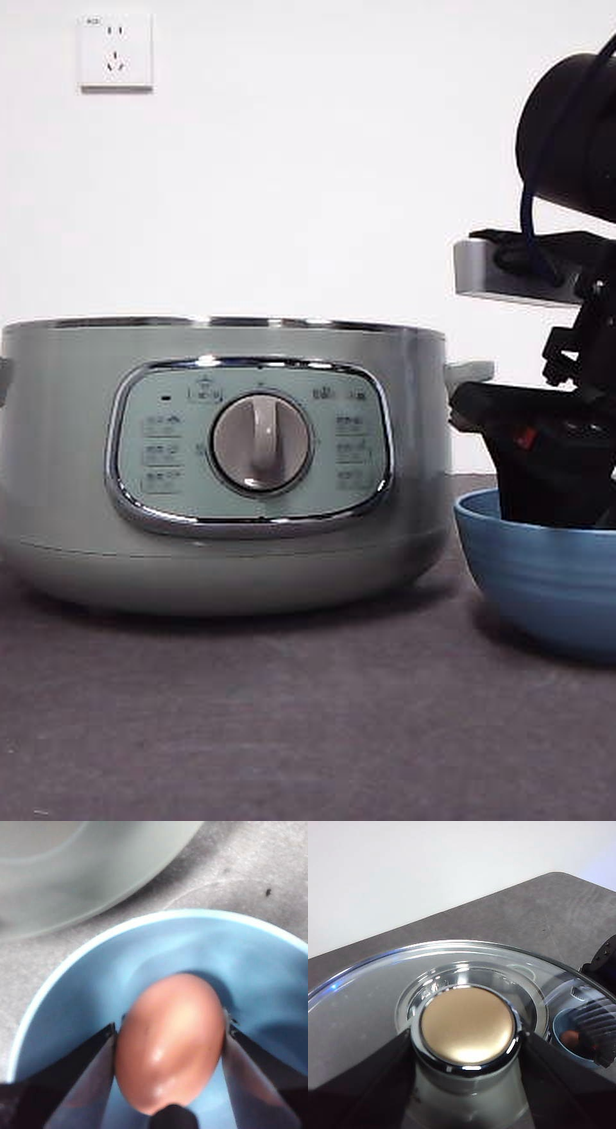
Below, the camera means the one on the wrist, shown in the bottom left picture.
Which is further off, pixel 189,1084 or pixel 96,862? Answer: Pixel 96,862.
Determine whether pixel 126,994 is positioned farther from the camera than the brown egg at 169,1043. Answer yes or no. Answer: yes
Is pixel 301,944 farther from the camera than pixel 26,932? Answer yes or no. Answer: no
Between the brown egg at 169,1043 and pixel 292,1046, how far is it? Answer: Around 54 mm, point to point.
Give me the range from the camera to pixel 92,990. Answer: It's roughly 115 mm from the lens.
Under 200 mm from the camera, pixel 292,1046? Answer yes or no. Answer: yes
